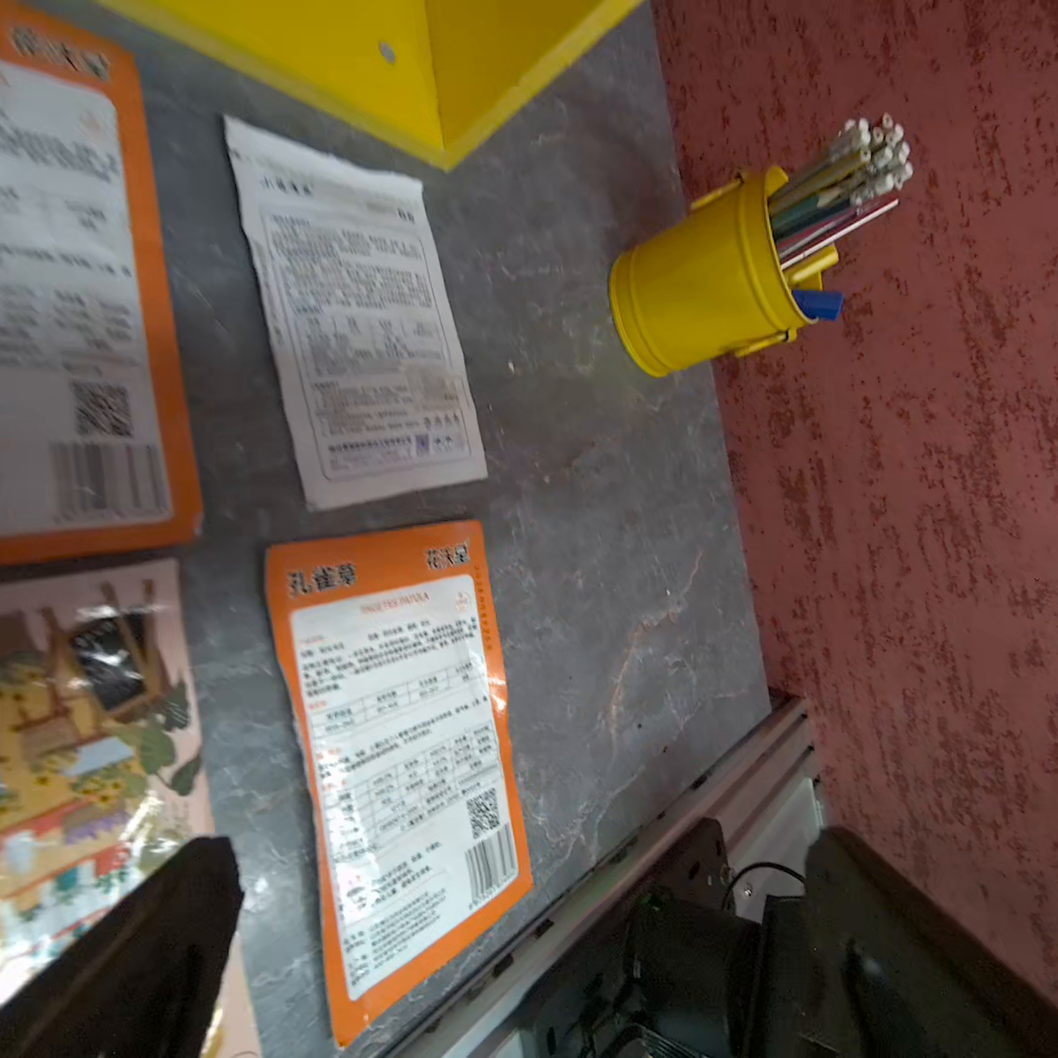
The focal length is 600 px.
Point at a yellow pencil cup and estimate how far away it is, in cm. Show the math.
Location: (698, 292)
Opposite edges: (610, 299), (776, 256)
Size in pixels = √((776 − 610)² + (299 − 256)²) = 171 px
Actual size ≈ 11.2 cm
Distance = focal length × actual size / size in pixels = 600 × 11.2 / 171 = 39.3 cm
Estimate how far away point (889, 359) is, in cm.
50.4
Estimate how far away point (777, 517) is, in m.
0.581
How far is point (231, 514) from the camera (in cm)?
22.1
